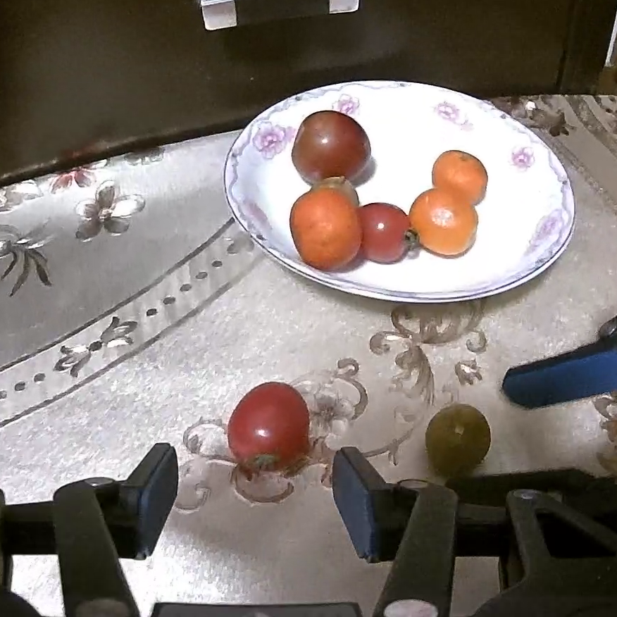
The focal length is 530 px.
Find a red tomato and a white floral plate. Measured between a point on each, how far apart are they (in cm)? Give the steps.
Red tomato: at (268, 426), depth ≈ 17.9 cm
White floral plate: at (526, 213), depth ≈ 24.3 cm
Difference in the image plane ≈ 16.7 cm
Depth difference = 24.3 − 17.9 = 6.4 cm
Straight-line distance = √(difference in the image plane² + depth difference²) = √(16.7² + 6.4²) = 17.9 cm
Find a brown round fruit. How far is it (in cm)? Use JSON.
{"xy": [330, 144], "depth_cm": 25.3}
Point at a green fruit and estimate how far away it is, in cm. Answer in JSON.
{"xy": [460, 429], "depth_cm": 17.4}
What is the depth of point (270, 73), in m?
0.297
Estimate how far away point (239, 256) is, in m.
0.263
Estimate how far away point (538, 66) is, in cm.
31.2
